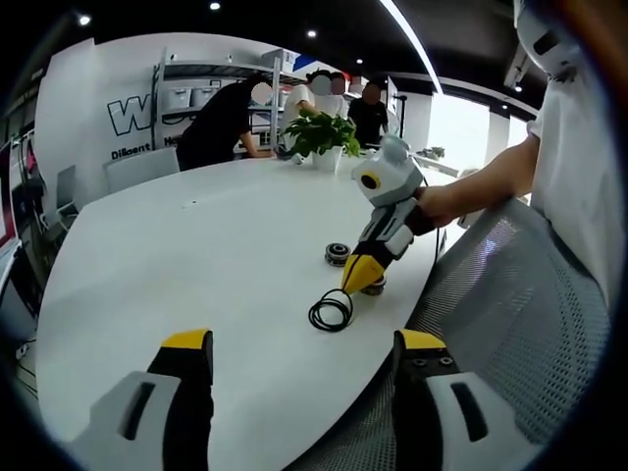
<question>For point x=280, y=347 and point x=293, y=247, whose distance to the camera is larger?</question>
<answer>point x=293, y=247</answer>
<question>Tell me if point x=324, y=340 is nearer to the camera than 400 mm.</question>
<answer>yes</answer>
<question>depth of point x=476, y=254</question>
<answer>241 mm</answer>
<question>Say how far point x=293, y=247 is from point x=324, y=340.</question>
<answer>187 mm</answer>
